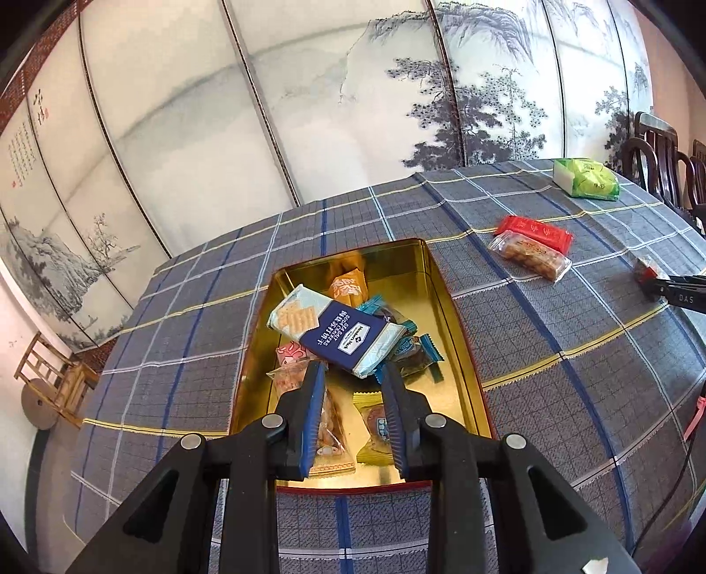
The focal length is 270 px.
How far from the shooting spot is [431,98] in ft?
1.79

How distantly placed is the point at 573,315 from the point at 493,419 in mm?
146

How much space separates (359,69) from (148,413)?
31.76 inches

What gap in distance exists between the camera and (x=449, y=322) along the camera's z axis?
0.752 ft

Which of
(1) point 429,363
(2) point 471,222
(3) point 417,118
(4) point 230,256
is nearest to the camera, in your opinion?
(1) point 429,363

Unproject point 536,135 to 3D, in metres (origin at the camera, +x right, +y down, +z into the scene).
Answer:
(0.615, -0.547, 0.621)

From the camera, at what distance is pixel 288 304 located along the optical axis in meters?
0.26

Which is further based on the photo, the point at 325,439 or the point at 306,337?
the point at 306,337

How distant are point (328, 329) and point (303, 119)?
607 mm

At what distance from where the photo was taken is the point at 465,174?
0.52 metres

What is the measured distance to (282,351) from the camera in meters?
0.25

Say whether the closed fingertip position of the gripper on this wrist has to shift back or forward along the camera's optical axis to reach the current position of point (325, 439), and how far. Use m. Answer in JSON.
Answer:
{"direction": "forward", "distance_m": 0.052}

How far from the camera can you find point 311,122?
58.5 cm

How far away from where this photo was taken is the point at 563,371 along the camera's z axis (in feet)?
0.58

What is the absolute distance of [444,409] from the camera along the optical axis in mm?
193

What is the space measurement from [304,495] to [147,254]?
99.7 cm

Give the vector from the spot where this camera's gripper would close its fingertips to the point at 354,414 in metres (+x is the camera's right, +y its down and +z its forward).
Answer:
(0.003, 0.060, 0.081)

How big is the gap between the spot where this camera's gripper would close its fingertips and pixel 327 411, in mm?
85

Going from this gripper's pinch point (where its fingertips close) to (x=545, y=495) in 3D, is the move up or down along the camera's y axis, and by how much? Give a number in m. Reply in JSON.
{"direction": "down", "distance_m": 0.016}

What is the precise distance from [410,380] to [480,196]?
378mm

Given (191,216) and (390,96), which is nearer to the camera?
(390,96)

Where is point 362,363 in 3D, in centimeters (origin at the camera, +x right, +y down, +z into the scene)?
(0.8, 4.8, 20.6)

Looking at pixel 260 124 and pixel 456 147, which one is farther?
pixel 456 147

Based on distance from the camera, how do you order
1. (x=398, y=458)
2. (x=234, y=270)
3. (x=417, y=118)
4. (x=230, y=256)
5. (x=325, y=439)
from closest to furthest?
(x=398, y=458) < (x=325, y=439) < (x=234, y=270) < (x=230, y=256) < (x=417, y=118)

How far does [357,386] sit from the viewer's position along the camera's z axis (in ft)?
0.76

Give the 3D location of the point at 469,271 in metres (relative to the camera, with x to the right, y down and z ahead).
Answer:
(0.138, -0.034, 0.295)

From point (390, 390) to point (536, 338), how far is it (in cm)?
19.1
